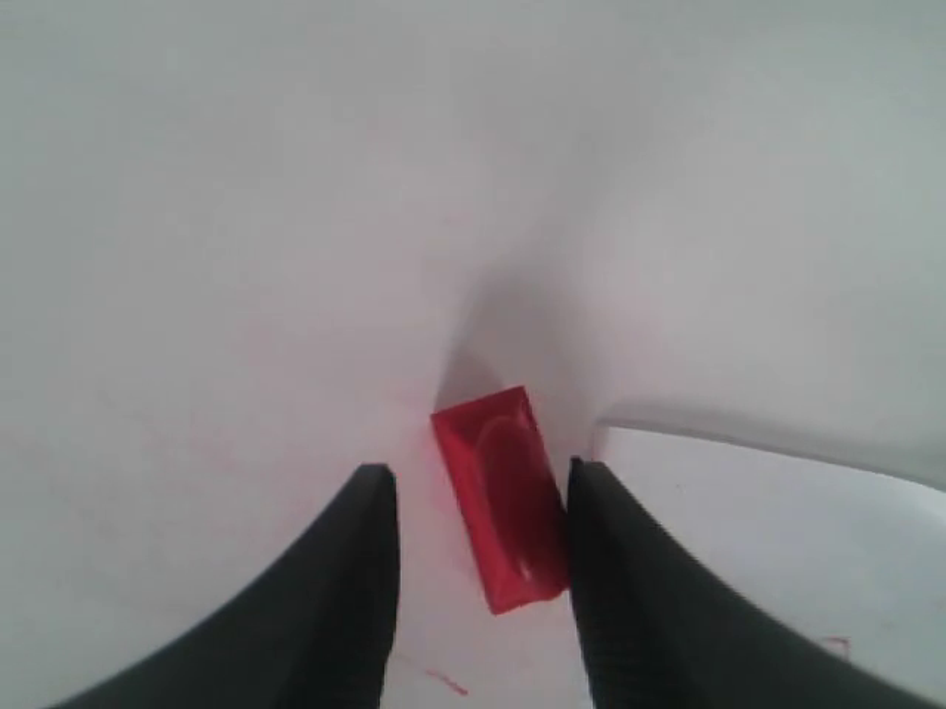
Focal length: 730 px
Question: Depth estimate for the stamp at [501, 495], please. In cm, please. Reply in plain English.
Answer: Estimated at 13.3 centimeters.

Question: Lateral offset, tool tip to the stamp at [501, 495], in cm? Reply in plain English.
Answer: Estimate: 0.4 centimeters right.

